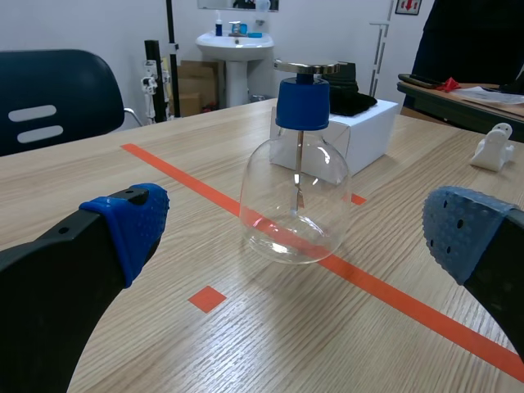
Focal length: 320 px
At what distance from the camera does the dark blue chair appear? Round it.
32 inches
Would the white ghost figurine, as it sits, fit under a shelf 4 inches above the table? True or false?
true
